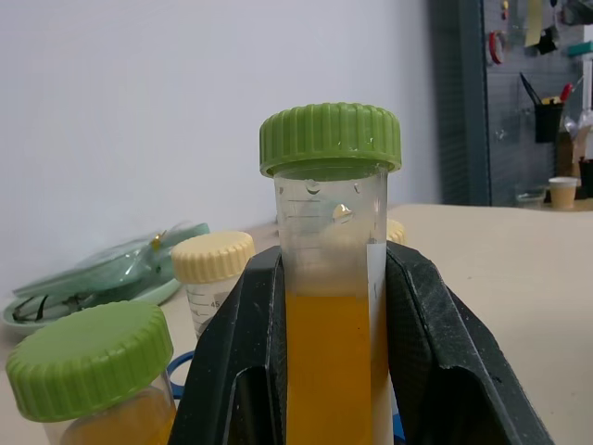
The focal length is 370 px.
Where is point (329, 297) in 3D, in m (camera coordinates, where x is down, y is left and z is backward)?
(0.015, -0.007, -0.079)

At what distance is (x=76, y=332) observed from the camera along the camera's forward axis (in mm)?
88

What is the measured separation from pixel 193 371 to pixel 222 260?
0.264ft

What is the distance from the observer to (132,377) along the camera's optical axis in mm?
83

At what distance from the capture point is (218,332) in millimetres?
68

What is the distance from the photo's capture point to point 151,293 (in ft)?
1.29

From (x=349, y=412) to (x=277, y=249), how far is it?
41 millimetres

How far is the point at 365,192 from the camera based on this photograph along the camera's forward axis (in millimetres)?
78

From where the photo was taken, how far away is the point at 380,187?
0.08m

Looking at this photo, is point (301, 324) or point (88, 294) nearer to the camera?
point (301, 324)

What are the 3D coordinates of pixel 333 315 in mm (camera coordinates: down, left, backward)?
(19, -8, -78)

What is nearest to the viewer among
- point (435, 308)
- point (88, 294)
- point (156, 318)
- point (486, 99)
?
point (435, 308)

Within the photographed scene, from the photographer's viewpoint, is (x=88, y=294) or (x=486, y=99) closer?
(x=88, y=294)

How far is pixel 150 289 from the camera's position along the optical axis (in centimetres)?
40.8

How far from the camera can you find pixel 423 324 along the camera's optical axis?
62 millimetres

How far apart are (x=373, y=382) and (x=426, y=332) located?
0.082ft

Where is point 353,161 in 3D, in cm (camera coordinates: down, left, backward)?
(-1.3, -1.2, -7.5)

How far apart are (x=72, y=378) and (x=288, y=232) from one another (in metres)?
0.06

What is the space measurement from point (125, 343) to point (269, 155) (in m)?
0.05

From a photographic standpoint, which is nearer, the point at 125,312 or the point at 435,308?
the point at 435,308

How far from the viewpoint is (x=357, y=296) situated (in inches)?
3.04

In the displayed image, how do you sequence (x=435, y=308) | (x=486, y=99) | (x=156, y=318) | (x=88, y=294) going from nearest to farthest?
(x=435, y=308) < (x=156, y=318) < (x=88, y=294) < (x=486, y=99)
